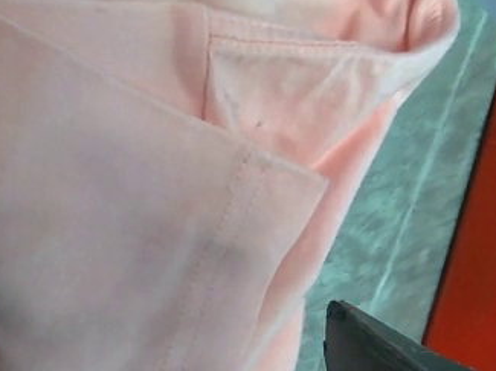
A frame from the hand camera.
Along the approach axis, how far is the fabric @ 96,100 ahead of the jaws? 4.3 cm forward.
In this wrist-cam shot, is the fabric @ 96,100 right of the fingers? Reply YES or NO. NO.
